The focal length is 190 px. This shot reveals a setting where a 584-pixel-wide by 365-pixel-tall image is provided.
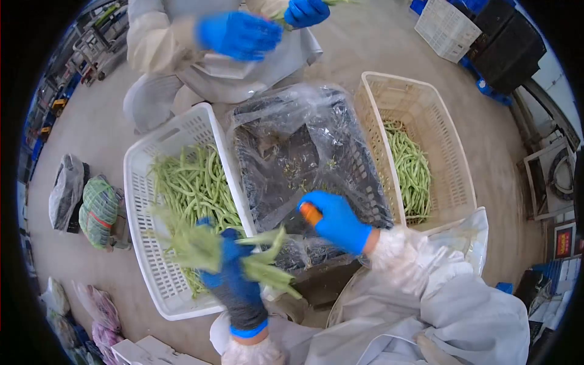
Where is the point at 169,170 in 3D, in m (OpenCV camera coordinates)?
(-0.568, -0.091, 0.636)

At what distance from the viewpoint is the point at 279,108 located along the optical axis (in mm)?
518

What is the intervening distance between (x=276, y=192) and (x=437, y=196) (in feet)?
2.436

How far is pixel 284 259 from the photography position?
17.17 inches

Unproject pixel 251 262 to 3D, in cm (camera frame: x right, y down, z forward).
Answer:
(-7.2, 9.6, 23.8)

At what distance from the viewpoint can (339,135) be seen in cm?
57.5

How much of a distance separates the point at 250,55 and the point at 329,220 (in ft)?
1.006

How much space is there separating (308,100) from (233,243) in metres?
0.471

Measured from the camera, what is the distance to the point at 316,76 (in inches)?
39.96

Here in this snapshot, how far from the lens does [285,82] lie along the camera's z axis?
2.173ft

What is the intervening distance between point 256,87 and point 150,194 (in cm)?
61.4

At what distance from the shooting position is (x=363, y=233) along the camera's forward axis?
30.3 centimetres

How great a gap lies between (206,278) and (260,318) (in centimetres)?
9.6

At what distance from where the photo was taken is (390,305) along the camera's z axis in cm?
38.2

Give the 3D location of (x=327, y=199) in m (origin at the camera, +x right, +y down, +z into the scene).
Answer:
(0.040, 0.012, 0.323)

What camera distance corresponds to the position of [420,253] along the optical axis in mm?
262

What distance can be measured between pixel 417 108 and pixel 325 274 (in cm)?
93.3

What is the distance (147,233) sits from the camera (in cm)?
47.0
